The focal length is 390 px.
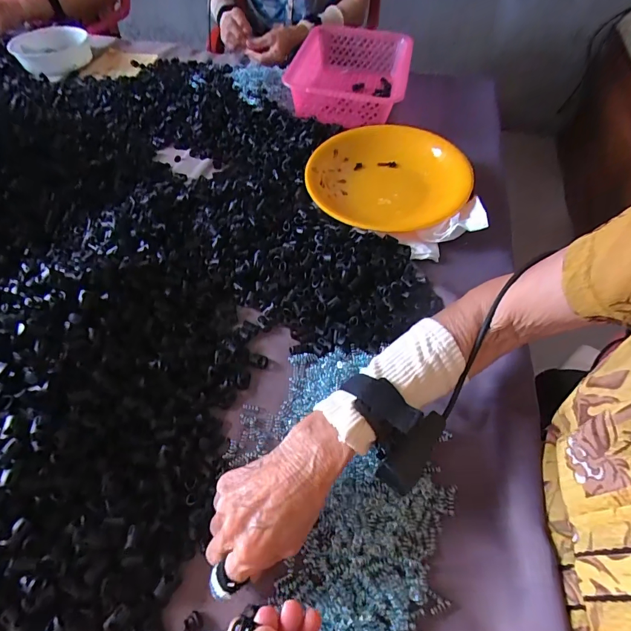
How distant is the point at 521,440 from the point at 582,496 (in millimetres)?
99

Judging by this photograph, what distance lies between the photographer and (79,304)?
389 millimetres

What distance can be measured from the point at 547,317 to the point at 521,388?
122mm

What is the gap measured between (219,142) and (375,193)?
294 mm

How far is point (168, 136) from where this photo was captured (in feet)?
2.354

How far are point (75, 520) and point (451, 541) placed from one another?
31.0 centimetres

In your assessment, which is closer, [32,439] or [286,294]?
[32,439]

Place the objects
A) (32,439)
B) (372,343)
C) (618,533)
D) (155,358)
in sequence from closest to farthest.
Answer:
(618,533)
(32,439)
(155,358)
(372,343)

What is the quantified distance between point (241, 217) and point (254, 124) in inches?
10.05

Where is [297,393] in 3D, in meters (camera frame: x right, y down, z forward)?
(-0.019, 0.083, 0.421)

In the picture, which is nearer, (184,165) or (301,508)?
(301,508)

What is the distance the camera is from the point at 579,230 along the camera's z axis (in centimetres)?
150.2

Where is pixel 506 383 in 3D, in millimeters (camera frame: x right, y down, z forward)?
(196, 70, 403)

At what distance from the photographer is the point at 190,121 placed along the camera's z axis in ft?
2.326

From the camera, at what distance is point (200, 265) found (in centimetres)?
48.9

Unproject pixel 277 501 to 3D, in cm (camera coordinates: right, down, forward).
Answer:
(-2.8, 13.4, 28.4)

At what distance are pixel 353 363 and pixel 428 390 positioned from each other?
11.3 centimetres

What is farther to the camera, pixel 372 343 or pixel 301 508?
pixel 372 343

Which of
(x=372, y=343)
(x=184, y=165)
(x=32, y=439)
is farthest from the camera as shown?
(x=184, y=165)

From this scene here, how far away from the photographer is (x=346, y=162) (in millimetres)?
662

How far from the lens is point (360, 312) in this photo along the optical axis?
1.515 ft

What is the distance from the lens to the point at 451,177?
59.8 centimetres

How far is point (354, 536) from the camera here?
1.074 feet
